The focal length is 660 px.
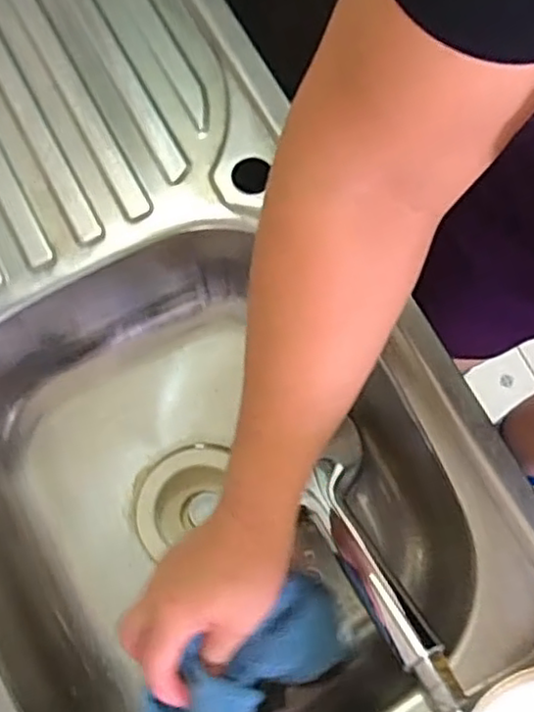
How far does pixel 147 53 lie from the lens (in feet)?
1.749

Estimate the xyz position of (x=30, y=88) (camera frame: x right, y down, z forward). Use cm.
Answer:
(-18.7, -20.9, 52.3)

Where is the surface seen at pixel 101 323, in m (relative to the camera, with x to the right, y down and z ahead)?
(-0.138, -0.025, 0.541)

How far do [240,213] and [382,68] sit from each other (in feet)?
0.800

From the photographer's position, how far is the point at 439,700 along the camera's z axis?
381 millimetres

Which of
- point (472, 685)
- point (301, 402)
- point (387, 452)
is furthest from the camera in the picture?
point (387, 452)

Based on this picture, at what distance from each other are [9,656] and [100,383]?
0.707 feet

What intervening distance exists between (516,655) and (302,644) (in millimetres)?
133

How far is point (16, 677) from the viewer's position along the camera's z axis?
44.0 cm

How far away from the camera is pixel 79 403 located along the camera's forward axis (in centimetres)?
53.6

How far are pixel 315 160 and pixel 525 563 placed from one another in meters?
0.295

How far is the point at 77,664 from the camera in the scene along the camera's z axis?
0.470 metres

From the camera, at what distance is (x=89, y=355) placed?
21.67 inches

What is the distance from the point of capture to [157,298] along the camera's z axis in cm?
54.8

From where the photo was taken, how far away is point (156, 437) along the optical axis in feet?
1.826

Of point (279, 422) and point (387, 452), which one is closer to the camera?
point (279, 422)

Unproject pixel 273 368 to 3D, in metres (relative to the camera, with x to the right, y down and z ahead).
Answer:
(0.003, 0.008, 0.351)

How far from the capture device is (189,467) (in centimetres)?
55.4

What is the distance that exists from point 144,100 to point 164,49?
0.162 ft

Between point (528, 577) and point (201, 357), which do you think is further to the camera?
point (201, 357)

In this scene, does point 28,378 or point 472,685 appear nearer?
point 472,685

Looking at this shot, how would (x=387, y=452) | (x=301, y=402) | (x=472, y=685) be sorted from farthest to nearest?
1. (x=387, y=452)
2. (x=472, y=685)
3. (x=301, y=402)

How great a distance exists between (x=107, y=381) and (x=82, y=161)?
174 mm
